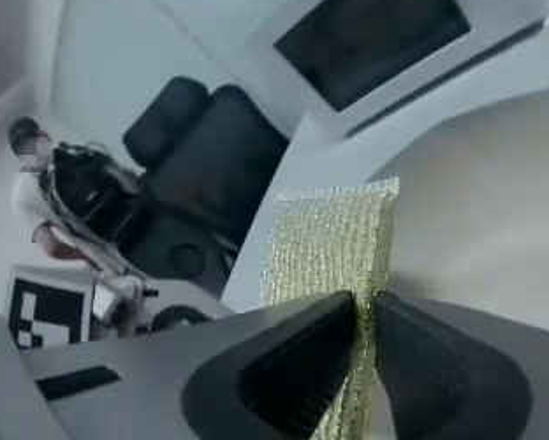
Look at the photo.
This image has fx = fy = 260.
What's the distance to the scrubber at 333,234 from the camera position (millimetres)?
116 millimetres.
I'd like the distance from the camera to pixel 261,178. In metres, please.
1.018 metres.
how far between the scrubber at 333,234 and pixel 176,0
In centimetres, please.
182.9 centimetres.
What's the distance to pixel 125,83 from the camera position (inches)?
78.8 inches.
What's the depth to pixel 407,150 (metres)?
0.185 metres.
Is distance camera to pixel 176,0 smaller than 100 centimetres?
No.
